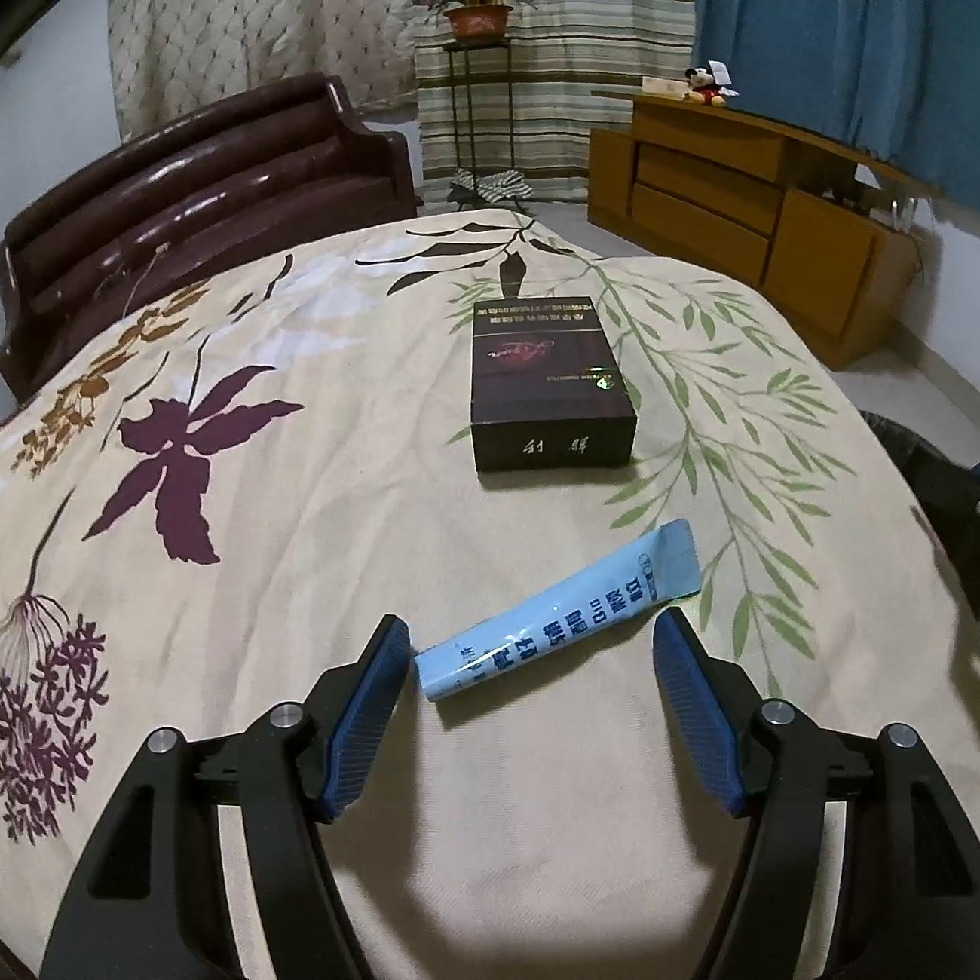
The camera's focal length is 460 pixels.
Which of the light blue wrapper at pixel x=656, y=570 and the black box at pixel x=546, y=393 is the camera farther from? The black box, it's more distant.
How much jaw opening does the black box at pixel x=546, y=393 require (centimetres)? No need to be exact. Probably around 5 cm.
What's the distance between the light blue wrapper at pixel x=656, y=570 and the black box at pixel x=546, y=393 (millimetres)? The distance is about 69 mm.
